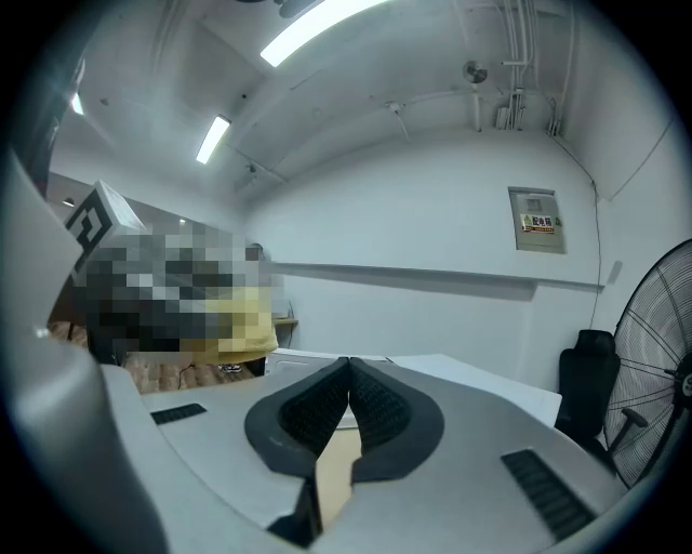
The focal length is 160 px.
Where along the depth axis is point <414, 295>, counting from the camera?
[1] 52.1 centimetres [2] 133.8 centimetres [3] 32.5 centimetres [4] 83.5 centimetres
2
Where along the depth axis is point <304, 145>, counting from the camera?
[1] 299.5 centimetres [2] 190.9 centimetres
2
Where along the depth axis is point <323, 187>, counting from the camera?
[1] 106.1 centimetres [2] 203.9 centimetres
2
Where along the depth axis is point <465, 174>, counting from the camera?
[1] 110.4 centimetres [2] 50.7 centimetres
1
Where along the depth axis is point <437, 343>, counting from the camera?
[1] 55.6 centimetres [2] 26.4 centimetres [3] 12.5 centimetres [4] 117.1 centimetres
4
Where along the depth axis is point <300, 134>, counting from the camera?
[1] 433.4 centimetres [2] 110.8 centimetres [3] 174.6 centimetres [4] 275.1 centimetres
3
